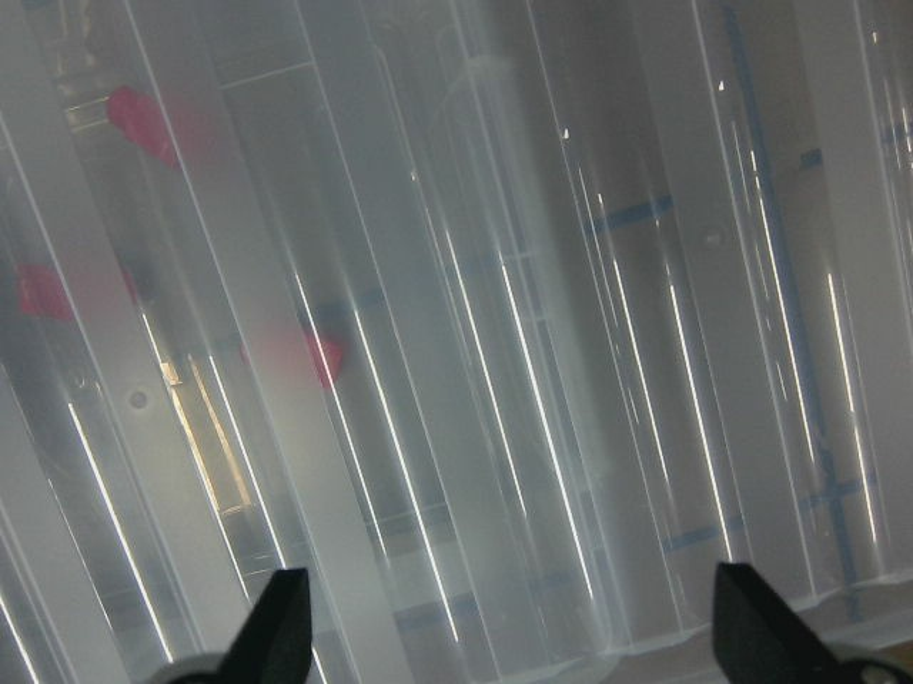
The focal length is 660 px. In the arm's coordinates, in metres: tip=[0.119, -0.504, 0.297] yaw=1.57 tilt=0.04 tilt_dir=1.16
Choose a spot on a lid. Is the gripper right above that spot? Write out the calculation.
Lid: pixel (500, 358)
Spot straight below the gripper: (463, 379)
Offset right in the image ≈ 0.026 m
Offset up in the image ≈ 0.015 m
Image right, in the arm's axes = (cos(yaw), sin(yaw)) = (cos(1.57), sin(1.57)) = (0.001, 1.000)
Image up, in the arm's axes = (-sin(yaw), cos(yaw)) = (-1.000, 0.001)
Move = offset right · image right + offset up · image up = 0.026 · (0.001, 1.000) + 0.015 · (-1.000, 0.001) = (-0.015, 0.026) m
Target = tip + move = (0.119, -0.504) + (-0.015, 0.026) = (0.104, -0.478) m
Distance to move = √((-0.015)² + 0.026²) = 0.030 m
Lined up (within 0.02 m)? 0.030 ≥ 0.02, so no
